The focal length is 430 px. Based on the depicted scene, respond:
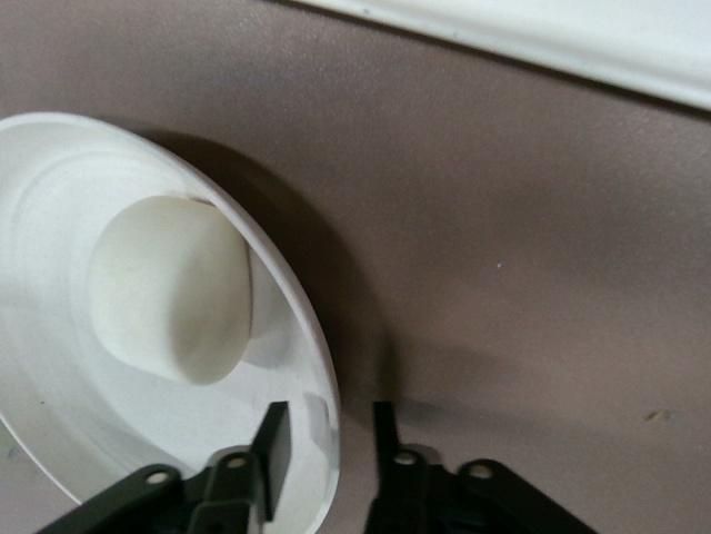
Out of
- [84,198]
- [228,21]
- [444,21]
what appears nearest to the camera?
[444,21]

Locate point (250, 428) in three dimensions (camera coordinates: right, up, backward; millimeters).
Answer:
(-46, -68, -182)

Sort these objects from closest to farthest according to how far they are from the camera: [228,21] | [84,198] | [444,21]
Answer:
1. [444,21]
2. [228,21]
3. [84,198]

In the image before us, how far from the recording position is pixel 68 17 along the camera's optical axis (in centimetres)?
15.5

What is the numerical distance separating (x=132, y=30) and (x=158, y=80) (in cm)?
1.8

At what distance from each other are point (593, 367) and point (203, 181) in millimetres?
130

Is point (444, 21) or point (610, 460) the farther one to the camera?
point (610, 460)

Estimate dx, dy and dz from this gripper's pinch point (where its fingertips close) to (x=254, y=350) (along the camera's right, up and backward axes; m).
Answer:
(-0.029, 0.028, -0.001)

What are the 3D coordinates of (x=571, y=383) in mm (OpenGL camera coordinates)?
(66, -35, -131)

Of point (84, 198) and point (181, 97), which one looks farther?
point (84, 198)

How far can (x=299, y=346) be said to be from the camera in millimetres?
156

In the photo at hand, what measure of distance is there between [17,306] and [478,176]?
21.8 cm

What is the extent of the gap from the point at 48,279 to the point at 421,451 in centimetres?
18.2

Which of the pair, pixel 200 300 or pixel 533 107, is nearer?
pixel 533 107

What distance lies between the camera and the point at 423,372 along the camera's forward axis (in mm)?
149

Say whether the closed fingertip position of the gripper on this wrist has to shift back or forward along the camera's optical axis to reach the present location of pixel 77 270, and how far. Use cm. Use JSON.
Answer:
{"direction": "forward", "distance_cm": 2.7}

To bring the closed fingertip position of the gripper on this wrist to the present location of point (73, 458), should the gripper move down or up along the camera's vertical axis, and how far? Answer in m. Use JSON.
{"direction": "down", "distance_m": 0.037}

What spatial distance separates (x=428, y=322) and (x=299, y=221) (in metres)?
0.055

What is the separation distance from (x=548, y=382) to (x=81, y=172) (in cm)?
18.3

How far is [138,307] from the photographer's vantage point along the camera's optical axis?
132mm

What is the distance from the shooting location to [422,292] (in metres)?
0.140

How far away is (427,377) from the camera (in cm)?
15.0

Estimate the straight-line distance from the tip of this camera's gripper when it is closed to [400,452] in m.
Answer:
0.050

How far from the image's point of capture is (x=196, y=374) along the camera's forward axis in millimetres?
143

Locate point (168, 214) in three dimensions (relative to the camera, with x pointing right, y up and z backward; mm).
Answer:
(-63, 18, -142)

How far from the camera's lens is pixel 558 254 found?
0.396 ft

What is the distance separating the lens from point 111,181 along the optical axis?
162 mm
